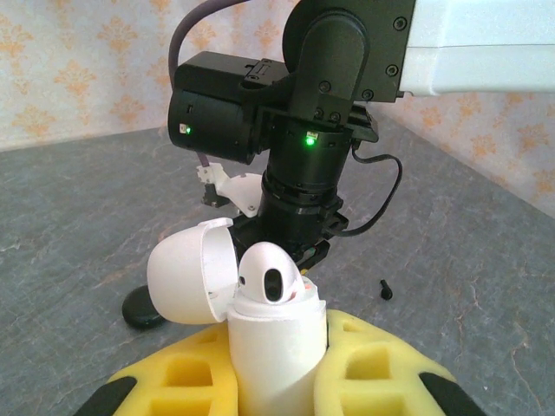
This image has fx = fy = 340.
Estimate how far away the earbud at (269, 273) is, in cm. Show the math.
Actual size ≈ 1.3 cm
Edge pixels: (238, 273), (299, 273)
Size in the image = 299 − 238 = 61 px
Distance = focal length × actual size / size in the image = 340 × 1.3 / 61 = 7.2 cm
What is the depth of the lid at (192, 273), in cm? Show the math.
Actual size ≈ 1.9 cm
Edge pixels: (188, 229), (197, 323)
Size in the image = √((197 − 188)² + (323 − 229)²) = 94 px
Distance = focal length × actual size / size in the image = 340 × 1.9 / 94 = 6.9 cm
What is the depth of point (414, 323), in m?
0.407
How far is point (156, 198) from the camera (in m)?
0.499
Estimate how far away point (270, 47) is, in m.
0.706
